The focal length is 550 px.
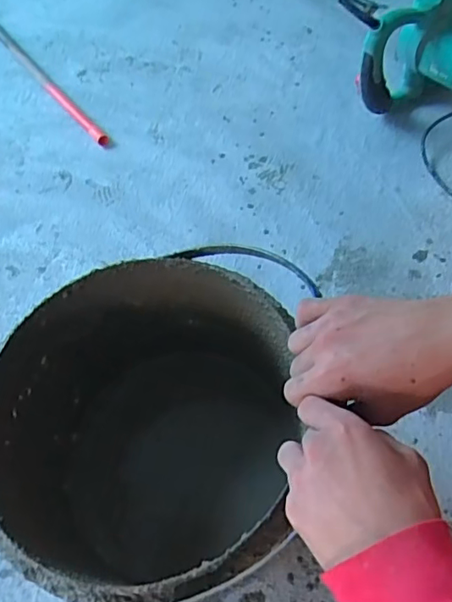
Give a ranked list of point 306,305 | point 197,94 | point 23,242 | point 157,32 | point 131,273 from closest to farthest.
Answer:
1. point 306,305
2. point 131,273
3. point 23,242
4. point 197,94
5. point 157,32

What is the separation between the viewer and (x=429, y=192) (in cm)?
86.8

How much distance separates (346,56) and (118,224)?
54.3 cm

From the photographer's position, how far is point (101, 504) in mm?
563

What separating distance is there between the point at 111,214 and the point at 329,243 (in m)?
0.374

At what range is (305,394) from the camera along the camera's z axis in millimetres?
362

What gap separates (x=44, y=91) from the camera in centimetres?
113.2

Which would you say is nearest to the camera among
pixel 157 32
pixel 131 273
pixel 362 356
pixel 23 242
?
pixel 362 356

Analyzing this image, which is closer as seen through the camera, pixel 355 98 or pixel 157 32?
pixel 355 98

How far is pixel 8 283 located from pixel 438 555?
2.633 ft

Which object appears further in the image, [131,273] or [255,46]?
[255,46]

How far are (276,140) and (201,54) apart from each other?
30.0cm

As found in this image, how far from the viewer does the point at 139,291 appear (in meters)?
0.546

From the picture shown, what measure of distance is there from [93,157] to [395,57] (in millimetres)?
556

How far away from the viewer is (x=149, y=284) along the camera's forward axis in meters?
0.536

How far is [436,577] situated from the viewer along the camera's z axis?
0.264 meters

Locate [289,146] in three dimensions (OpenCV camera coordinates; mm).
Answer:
(111, -273, 965)

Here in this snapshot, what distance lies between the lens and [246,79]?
1.083 metres

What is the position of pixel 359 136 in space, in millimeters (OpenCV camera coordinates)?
(230, -283, 941)

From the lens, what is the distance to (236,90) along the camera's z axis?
106.0 centimetres

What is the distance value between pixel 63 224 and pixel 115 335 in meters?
0.419

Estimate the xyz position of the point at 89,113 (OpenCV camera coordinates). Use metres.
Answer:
(-0.266, -0.366, 1.077)

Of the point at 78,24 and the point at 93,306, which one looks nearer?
the point at 93,306
